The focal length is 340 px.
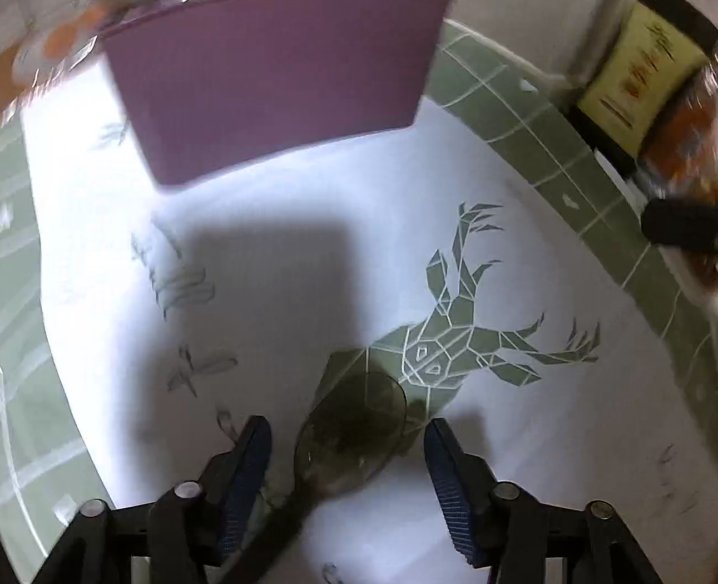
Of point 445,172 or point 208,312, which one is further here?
point 445,172

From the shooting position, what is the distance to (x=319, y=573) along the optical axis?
93 millimetres

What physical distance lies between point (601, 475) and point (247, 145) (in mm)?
254

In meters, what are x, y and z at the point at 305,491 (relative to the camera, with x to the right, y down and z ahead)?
(-0.020, 0.073, 0.109)

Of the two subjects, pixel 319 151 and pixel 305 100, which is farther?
pixel 319 151

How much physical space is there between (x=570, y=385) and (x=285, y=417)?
137 mm

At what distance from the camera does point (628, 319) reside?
0.17m

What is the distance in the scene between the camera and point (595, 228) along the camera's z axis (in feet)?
0.67

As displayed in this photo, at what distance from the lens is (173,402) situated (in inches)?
4.64

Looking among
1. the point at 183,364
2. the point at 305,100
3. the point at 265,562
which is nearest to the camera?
the point at 265,562

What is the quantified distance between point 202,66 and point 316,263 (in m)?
0.11

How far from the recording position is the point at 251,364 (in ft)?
0.43

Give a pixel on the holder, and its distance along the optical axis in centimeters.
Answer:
(272, 68), 13.6 centimeters

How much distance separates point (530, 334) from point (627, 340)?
8.1 cm

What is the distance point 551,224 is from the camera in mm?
197

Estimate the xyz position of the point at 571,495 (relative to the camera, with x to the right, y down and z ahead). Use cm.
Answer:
(10.1, 9.0, 11.6)

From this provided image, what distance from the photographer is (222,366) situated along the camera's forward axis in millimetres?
129

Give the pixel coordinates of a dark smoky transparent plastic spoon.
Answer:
(353, 435)

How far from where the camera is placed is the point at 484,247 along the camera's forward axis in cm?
17.6
